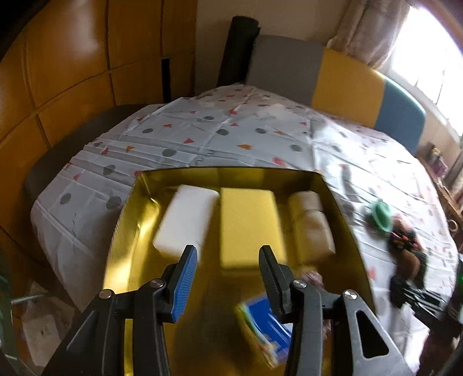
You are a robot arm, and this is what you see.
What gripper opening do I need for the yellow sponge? 7.1 cm
